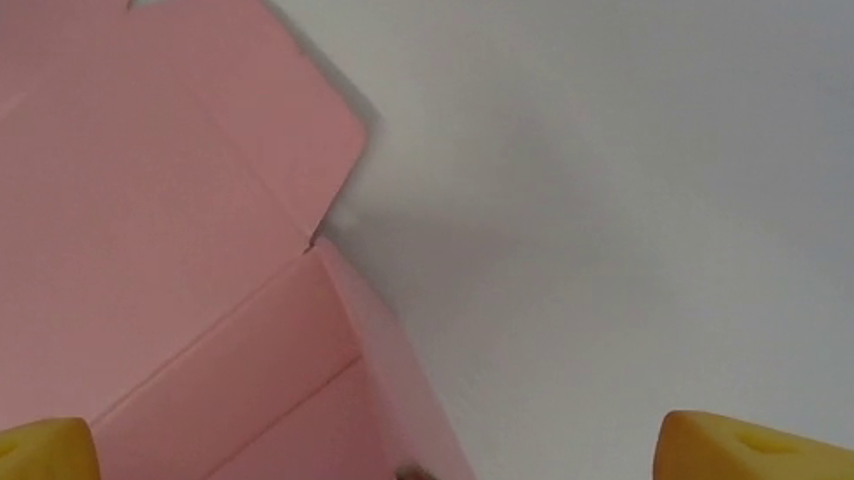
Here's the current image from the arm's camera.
sideways alignment to the paper box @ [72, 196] - Left by 0.101 metres
TCP approach offset of the paper box - 0.133 metres
